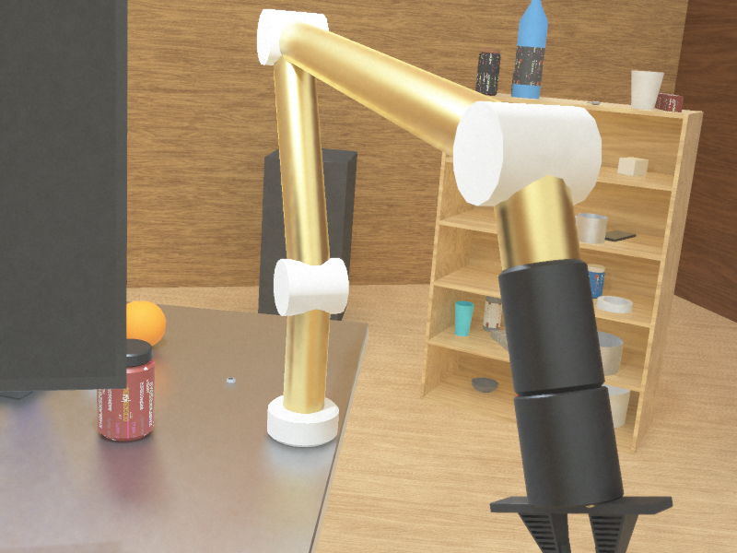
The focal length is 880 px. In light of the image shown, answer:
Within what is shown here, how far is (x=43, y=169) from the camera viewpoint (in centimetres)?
69.2

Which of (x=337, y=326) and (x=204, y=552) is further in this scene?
(x=337, y=326)

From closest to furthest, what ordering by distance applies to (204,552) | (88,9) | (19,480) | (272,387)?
1. (88,9)
2. (204,552)
3. (19,480)
4. (272,387)

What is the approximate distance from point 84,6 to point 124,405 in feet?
1.494

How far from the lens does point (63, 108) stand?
684 millimetres

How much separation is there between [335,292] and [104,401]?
280 mm

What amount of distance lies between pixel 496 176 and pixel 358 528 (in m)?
1.789

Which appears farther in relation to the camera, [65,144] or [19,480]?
[19,480]

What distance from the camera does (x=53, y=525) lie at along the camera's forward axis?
800 millimetres

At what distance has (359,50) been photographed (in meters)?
0.791

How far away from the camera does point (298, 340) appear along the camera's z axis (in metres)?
0.977

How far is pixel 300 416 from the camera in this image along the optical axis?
38.98 inches

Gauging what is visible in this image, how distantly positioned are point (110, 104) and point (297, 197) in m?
0.313

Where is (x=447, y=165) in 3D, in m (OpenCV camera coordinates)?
(0.253, -0.357, 2.818)

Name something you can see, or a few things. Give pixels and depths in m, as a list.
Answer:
- jar (133, 402): 0.962 m

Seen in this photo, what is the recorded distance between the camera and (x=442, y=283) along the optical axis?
2.881 meters

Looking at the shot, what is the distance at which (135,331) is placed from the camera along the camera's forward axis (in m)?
1.234

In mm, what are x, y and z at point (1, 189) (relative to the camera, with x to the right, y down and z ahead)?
(-288, -68, 688)
